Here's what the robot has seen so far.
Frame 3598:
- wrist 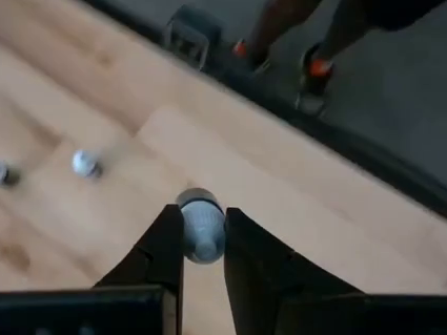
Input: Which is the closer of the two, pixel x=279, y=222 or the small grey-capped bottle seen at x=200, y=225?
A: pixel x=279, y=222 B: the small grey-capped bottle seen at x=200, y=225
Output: B: the small grey-capped bottle seen at x=200, y=225
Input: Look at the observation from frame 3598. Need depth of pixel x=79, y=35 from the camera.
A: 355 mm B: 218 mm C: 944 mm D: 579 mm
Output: A: 355 mm
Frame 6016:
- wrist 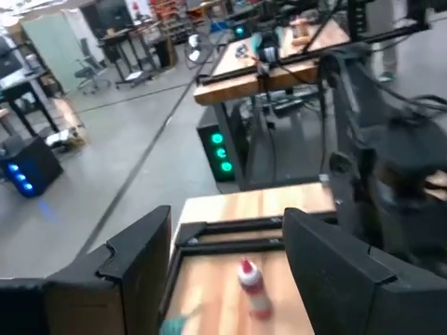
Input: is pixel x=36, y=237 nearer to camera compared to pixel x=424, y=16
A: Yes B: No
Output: B: No
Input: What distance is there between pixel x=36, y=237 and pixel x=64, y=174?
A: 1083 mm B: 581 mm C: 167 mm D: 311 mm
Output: A: 1083 mm
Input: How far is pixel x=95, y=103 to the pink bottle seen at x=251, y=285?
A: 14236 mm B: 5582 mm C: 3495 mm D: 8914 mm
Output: B: 5582 mm
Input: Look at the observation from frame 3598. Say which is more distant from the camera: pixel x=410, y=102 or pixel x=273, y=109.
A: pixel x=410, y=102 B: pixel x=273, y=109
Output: A: pixel x=410, y=102
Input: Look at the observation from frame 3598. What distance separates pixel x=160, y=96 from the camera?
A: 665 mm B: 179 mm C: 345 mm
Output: C: 345 mm
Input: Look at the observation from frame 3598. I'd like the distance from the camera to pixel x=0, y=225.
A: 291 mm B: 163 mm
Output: A: 291 mm
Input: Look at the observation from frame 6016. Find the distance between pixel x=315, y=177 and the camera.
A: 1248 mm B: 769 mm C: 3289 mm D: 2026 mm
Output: D: 2026 mm
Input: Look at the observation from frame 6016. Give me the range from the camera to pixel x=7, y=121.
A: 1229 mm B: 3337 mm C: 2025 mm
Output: B: 3337 mm
